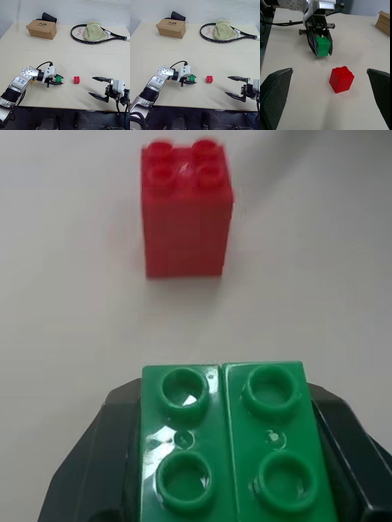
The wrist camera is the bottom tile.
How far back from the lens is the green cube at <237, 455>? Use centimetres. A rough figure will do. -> 7 cm
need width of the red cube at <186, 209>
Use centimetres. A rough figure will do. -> 3 cm
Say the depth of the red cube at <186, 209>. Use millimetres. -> 133 mm
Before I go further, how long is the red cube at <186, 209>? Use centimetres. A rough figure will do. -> 5 cm
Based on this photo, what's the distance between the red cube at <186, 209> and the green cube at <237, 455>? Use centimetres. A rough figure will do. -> 9 cm
